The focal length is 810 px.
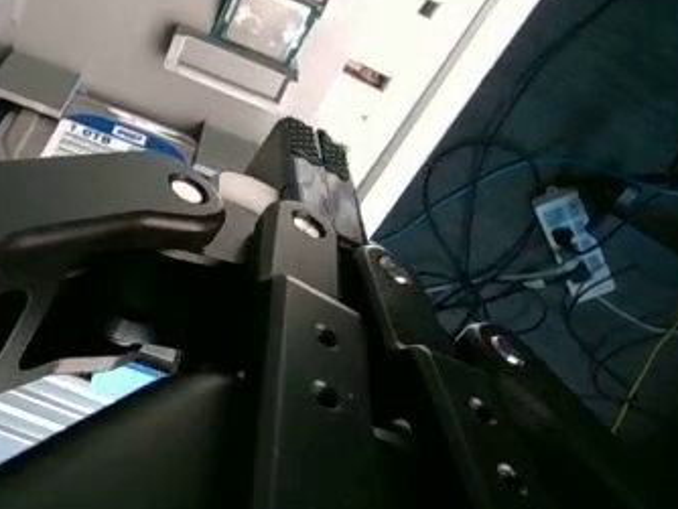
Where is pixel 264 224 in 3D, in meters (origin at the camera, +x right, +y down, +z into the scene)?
(-0.011, -0.005, 0.121)

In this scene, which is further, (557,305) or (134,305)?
(557,305)

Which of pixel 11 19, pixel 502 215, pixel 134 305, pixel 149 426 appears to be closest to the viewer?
pixel 149 426

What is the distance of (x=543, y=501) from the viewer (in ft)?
0.290

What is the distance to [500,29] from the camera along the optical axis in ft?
1.176

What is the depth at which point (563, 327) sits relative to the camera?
4.945 feet

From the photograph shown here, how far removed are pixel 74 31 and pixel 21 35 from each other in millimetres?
24

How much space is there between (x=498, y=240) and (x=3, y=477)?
4.498 ft

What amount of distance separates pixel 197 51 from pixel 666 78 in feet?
3.472

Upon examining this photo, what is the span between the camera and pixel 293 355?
0.292 feet

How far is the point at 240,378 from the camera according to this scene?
3.64 inches

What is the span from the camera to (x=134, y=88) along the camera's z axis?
35.9 cm

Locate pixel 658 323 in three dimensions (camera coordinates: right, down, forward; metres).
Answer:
(0.563, 0.121, 1.497)

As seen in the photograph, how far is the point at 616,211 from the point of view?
52.29 inches

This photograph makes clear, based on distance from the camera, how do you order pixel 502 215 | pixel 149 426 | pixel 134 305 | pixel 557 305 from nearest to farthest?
pixel 149 426 → pixel 134 305 → pixel 502 215 → pixel 557 305

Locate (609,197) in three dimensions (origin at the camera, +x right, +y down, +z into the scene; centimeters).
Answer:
(42.9, -9.2, 133.3)

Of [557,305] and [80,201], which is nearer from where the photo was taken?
[80,201]

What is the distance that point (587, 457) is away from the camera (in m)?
0.110

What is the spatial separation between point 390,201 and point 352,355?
0.315 metres

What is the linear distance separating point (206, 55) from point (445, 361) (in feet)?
0.880

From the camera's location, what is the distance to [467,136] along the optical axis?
1287mm

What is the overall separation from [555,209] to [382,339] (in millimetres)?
1285
